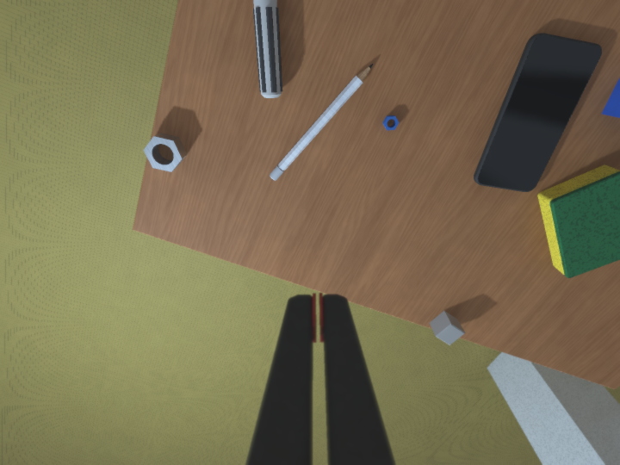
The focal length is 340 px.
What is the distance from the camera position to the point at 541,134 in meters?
0.339

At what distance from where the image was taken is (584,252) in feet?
1.251

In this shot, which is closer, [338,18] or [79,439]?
[338,18]

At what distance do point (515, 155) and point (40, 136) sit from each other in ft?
3.825

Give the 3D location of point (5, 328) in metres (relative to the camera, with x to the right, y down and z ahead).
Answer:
(-1.157, 0.365, 1.298)

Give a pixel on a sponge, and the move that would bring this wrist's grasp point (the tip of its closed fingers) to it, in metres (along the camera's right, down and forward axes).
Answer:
[583, 220], offset (0.288, -0.033, 0.261)

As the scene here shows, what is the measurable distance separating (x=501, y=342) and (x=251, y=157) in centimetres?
42.6

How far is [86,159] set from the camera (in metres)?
0.998

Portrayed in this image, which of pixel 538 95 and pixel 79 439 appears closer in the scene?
pixel 538 95

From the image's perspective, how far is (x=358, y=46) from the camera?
12.15 inches

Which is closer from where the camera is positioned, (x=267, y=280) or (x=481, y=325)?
(x=481, y=325)

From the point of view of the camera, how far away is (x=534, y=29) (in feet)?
0.997

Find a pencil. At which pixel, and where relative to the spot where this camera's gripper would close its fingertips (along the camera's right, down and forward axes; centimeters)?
(319, 123), offset (0.7, -12.6, 22.9)

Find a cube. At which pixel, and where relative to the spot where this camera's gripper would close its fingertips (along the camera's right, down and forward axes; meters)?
(447, 327), offset (0.172, 0.100, 0.332)

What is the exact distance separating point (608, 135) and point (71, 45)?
1105 millimetres

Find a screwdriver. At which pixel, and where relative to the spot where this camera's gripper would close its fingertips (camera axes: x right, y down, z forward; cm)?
[268,47], offset (-3.8, -17.7, 18.9)

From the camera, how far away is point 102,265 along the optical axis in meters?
1.170

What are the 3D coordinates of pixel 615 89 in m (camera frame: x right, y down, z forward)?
(0.290, -0.136, 0.325)

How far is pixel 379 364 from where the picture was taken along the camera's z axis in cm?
141.3

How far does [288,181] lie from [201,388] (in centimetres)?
139.4

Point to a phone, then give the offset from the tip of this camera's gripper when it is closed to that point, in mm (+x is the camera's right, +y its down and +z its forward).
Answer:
[536, 110], offset (215, -137, 227)

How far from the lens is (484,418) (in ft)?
5.209

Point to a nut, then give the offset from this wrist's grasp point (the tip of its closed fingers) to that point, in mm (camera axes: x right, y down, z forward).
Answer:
[393, 125], offset (81, -126, 236)
